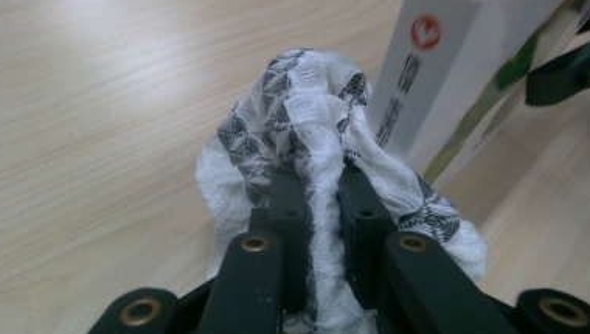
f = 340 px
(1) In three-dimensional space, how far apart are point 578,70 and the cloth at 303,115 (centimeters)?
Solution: approx. 13.3 cm
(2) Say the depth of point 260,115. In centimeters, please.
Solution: approx. 11.7 cm
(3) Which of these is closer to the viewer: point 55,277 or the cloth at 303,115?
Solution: the cloth at 303,115
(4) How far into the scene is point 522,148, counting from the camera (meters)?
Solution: approx. 0.237 m
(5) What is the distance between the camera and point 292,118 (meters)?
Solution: approx. 0.100 m
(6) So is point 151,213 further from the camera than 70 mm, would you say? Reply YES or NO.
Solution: YES
